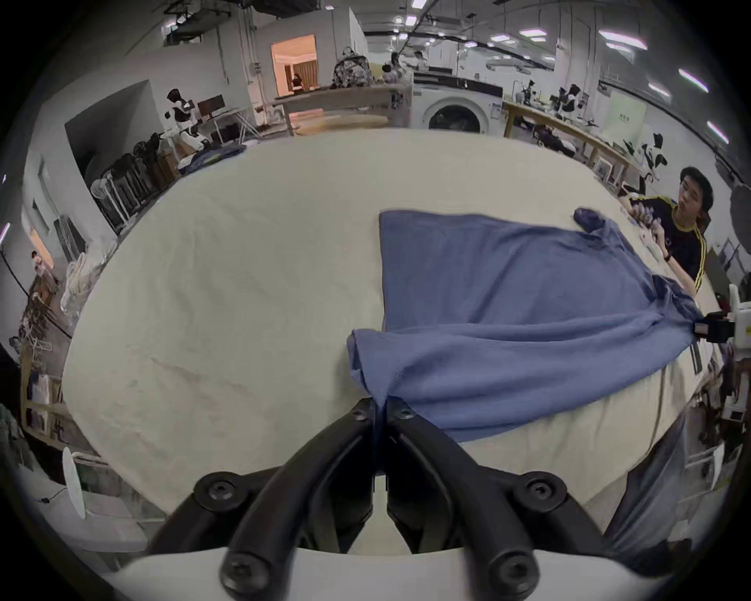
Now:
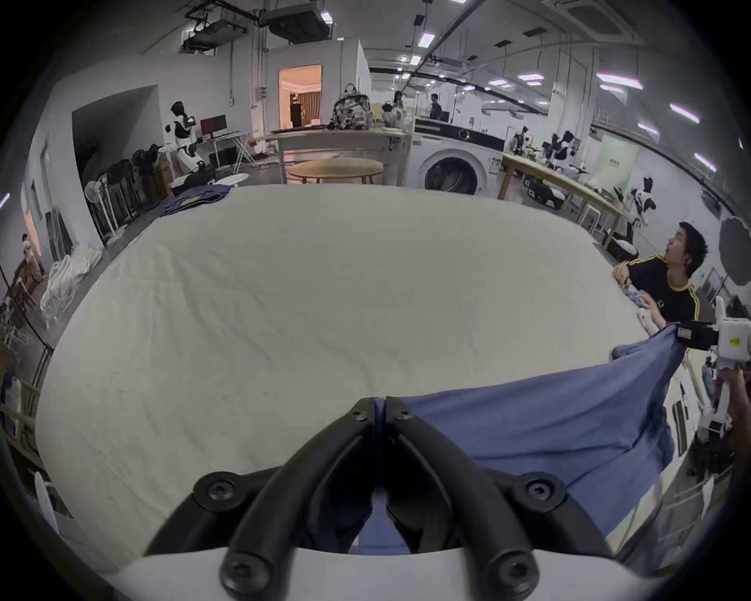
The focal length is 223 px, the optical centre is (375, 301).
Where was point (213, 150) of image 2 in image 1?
[214, 128]
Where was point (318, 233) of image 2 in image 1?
[340, 161]
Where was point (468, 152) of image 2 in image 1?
[468, 99]
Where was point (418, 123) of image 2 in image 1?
[417, 76]
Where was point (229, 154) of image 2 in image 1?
[230, 131]
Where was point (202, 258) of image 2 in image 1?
[233, 191]
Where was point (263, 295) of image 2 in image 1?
[299, 200]
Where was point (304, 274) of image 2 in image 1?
[333, 185]
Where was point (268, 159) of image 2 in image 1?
[271, 129]
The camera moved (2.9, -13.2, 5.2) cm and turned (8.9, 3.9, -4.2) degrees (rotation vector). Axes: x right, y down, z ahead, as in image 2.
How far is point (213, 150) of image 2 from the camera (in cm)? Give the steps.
Match in image 1: (214, 128)
Lens distortion: too large to triangulate
Estimated depth ≈ 325.7 cm
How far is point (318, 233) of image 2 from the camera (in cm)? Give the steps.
Match in image 1: (340, 161)
Lens distortion: too large to triangulate
Estimated depth ≈ 50.0 cm
